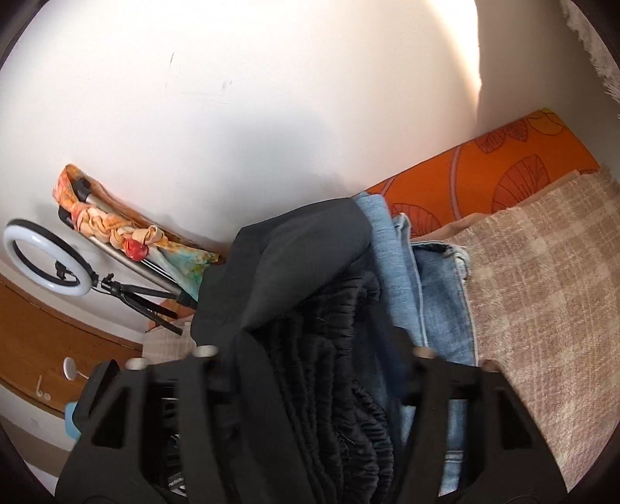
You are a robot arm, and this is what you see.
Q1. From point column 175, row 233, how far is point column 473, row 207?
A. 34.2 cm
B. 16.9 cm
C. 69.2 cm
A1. A. 34.2 cm

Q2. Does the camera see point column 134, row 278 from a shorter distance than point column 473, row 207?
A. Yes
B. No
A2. B. No

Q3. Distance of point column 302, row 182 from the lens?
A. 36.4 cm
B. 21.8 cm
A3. B. 21.8 cm

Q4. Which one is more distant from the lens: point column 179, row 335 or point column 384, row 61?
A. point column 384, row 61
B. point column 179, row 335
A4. B. point column 179, row 335

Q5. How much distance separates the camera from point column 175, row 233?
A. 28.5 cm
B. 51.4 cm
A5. A. 28.5 cm

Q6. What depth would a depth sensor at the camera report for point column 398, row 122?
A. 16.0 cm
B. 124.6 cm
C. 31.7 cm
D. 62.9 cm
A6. A. 16.0 cm

